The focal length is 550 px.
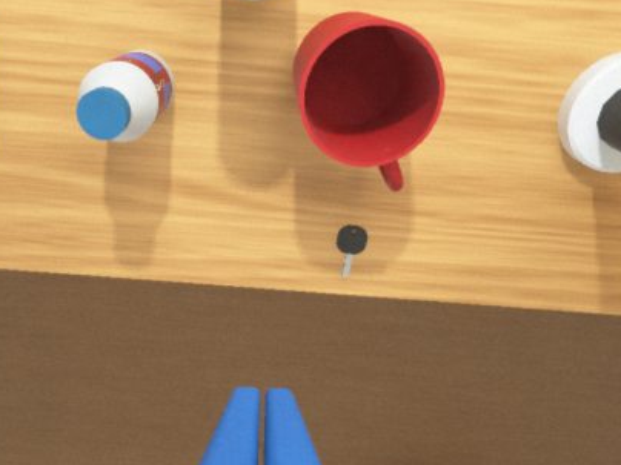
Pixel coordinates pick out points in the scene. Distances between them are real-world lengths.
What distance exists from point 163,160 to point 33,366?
1.448m

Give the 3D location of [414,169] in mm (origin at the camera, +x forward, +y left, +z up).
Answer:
(472, -85, 52)

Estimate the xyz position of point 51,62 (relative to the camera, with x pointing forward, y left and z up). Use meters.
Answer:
(0.415, 0.202, 0.133)

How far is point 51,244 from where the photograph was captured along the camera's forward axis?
18.74 inches

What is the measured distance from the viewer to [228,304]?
61.39 inches

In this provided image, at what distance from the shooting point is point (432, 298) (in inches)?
20.65

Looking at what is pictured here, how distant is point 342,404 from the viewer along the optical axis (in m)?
1.733

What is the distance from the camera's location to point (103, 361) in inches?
63.49

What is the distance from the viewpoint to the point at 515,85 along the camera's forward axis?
1.477ft

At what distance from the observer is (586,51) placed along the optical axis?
0.444 metres

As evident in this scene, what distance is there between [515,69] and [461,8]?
65 mm

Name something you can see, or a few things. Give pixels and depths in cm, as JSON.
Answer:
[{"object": "mug", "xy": [368, 91], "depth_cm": 43.9}, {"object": "key", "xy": [351, 244], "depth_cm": 49.2}, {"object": "bottle", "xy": [125, 95], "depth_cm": 33.0}]

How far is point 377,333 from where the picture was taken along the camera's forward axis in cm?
163.2
